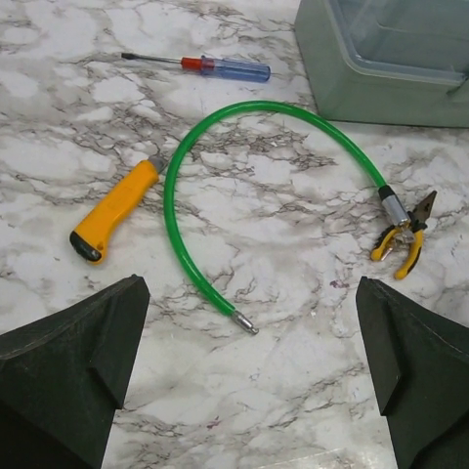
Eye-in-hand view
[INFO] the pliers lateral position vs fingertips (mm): 185 right
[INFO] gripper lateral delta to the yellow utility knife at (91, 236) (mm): 163 left
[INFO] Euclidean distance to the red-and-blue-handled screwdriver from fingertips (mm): 437
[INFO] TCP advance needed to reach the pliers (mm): 236
